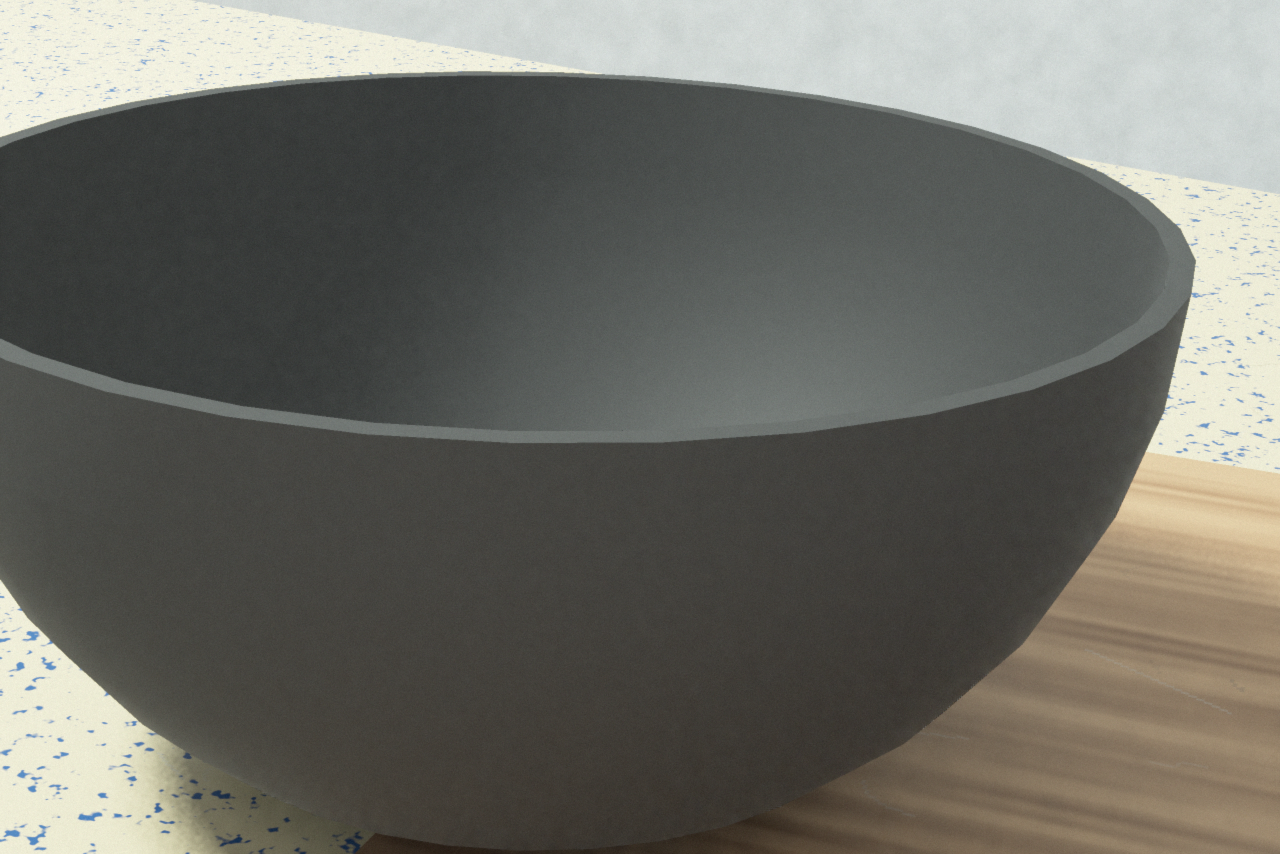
### How far is the bowl at x=558, y=557 from where the picture was taken? Reply in plain English.
It's 217 mm away.

### Tell me the distance from the camera to the spot at x=236, y=497. Reply in plain English.
I'd estimate 219 mm.

### Estimate how far from the lens the spot at x=684, y=574 is. Reply in plain English.
Estimated at 220 mm.

### Which object has the greater depth, the spot at x=971, y=704 or the spot at x=500, y=38? Reply in plain English.
The spot at x=500, y=38 is farther.

### distance from camera to the spot at x=25, y=406? Reply in plain English.
Maybe 229 mm.

